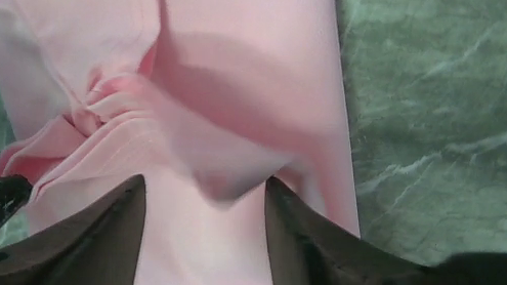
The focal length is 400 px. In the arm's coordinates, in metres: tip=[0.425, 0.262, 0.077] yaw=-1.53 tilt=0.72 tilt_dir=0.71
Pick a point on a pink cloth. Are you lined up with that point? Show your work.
Pink cloth: at (156, 25)
Spot straight below the gripper: (245, 154)
Offset right in the picture ≈ -0.051 m
Offset up in the picture ≈ 0.053 m
Picture right, in the arm's axes = (cos(yaw), sin(yaw)) = (cos(-1.53), sin(-1.53)) = (0.041, -0.999)
Picture up, in the arm's axes = (-sin(yaw), cos(yaw)) = (0.999, 0.041)
Move = offset right * picture right + offset up * picture up = -0.051 * (0.041, -0.999) + 0.053 * (0.999, 0.041) = (0.051, 0.053) m
Target = tip + move = (0.425, 0.262) + (0.051, 0.053) = (0.476, 0.315) m
Distance to move = sqrt(0.051^2 + 0.053^2) = 0.074 m
Lined up (within 0.02 m)? 0.074 >= 0.02, so no
